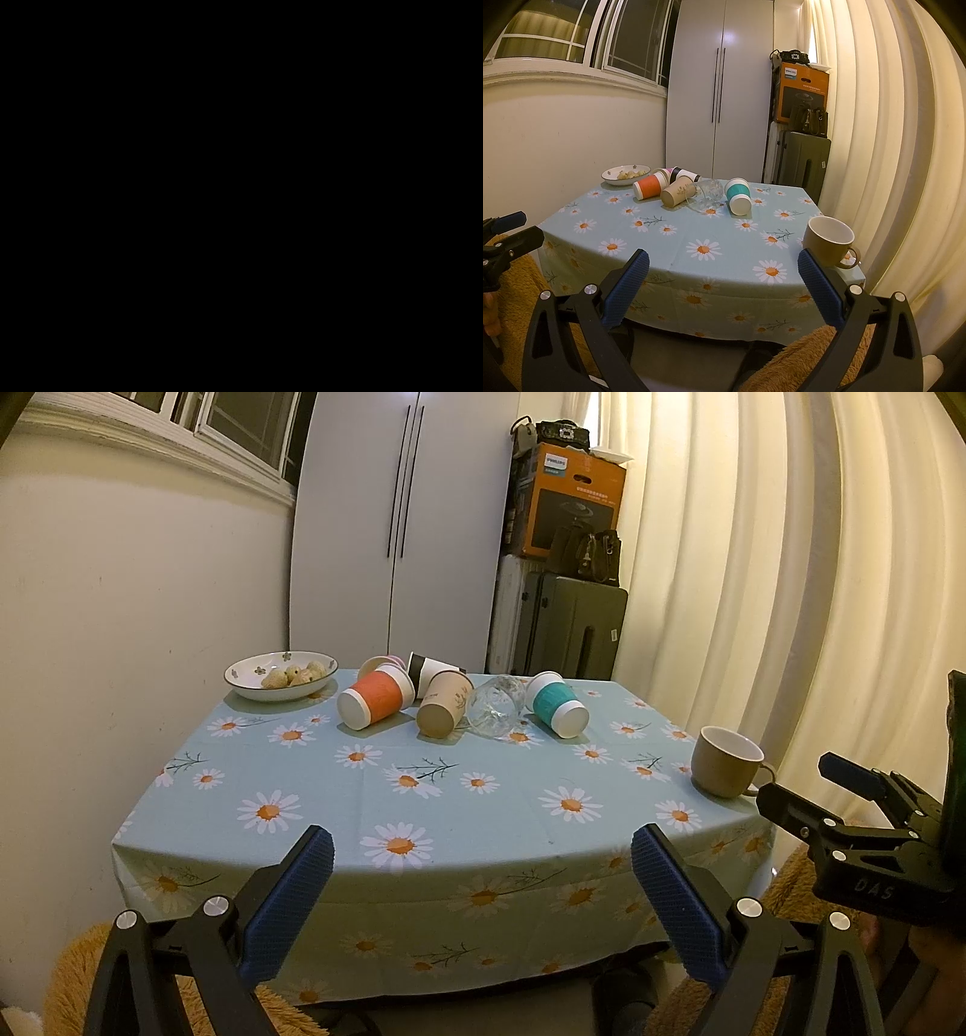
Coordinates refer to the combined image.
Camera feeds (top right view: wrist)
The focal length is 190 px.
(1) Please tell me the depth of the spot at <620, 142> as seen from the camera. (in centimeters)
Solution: 109.0 centimeters
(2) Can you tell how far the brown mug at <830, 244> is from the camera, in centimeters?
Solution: 26.9 centimeters
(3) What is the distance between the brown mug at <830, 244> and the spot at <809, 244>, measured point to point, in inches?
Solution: 1.8 inches
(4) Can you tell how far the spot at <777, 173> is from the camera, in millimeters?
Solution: 1490 millimeters
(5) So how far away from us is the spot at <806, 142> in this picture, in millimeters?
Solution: 1187 millimeters
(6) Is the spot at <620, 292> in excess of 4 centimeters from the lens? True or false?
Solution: True
